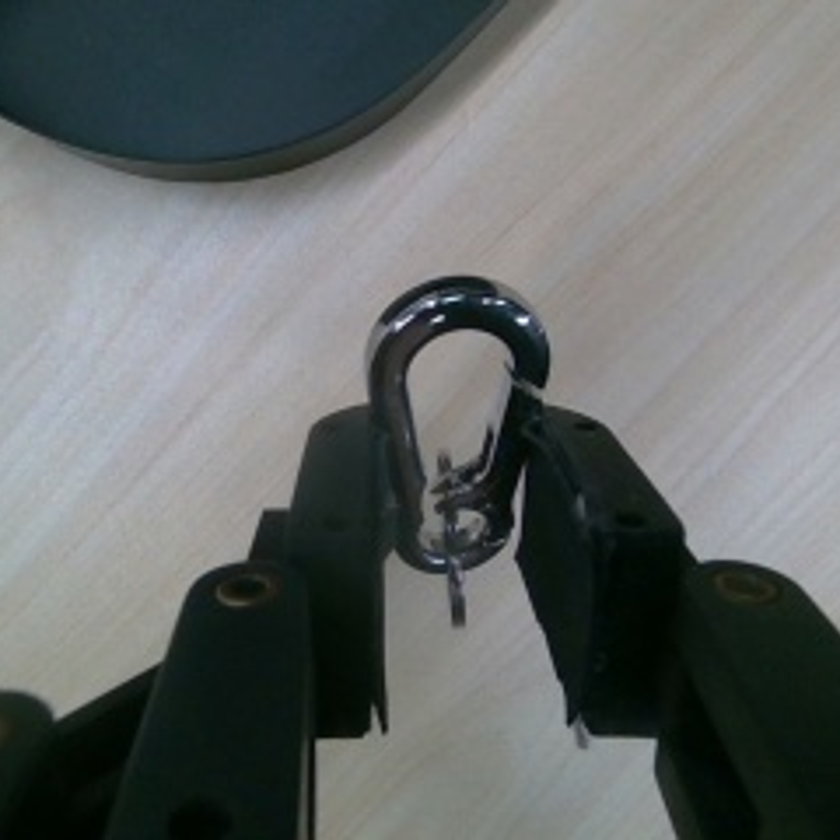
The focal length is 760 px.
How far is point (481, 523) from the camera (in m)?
0.11
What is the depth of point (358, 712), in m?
0.08
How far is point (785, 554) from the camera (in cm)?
20.5
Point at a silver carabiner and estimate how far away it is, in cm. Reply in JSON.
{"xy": [456, 516], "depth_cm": 11.0}
